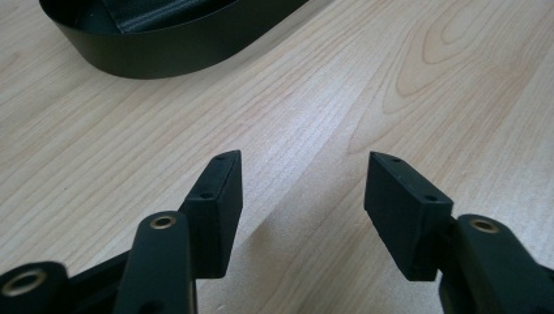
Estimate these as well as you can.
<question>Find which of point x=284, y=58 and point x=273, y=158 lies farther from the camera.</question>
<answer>point x=284, y=58</answer>
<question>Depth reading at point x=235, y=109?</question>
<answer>153 millimetres</answer>
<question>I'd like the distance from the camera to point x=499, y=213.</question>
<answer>114 millimetres</answer>
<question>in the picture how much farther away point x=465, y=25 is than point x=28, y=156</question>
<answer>24 millimetres</answer>
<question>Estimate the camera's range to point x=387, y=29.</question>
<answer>176 millimetres</answer>
